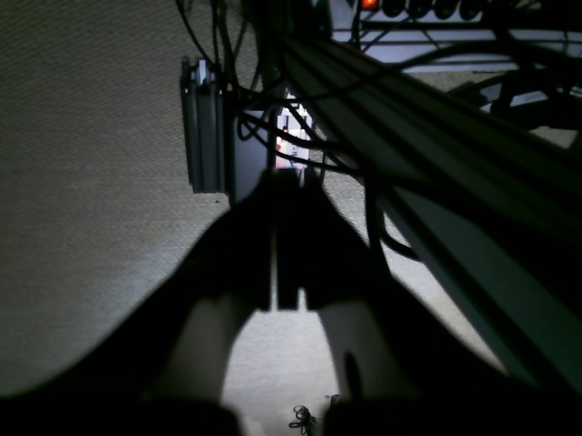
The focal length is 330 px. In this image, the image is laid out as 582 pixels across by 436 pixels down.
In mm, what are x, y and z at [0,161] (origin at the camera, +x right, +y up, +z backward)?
(-505, 97, -564)

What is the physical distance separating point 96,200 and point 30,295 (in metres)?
0.318

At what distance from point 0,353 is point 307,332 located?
2.691ft

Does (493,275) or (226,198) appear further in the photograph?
(226,198)

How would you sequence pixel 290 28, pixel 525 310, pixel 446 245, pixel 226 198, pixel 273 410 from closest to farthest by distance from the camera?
pixel 525 310 → pixel 446 245 → pixel 290 28 → pixel 226 198 → pixel 273 410

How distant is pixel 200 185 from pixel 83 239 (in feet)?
0.928

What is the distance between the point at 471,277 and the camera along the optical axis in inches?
5.67

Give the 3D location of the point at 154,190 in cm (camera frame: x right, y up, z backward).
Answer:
(-26.8, 5.4, -64.5)

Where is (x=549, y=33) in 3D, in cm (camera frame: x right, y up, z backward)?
(43.8, 31.3, -55.7)

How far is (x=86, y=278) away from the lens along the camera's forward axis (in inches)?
29.07

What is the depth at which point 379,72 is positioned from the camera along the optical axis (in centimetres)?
26.1

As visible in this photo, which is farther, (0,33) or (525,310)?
(0,33)

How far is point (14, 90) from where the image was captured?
1.670 ft

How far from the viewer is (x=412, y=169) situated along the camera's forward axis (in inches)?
7.07

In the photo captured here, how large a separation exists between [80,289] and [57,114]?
41.1 centimetres

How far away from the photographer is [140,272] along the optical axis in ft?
2.475

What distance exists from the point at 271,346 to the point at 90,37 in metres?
0.895

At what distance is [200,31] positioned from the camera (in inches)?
20.05

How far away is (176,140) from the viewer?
1.960 ft

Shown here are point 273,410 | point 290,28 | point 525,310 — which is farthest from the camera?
point 273,410

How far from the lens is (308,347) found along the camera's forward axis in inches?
41.96

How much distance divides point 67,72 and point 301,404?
4.224 ft
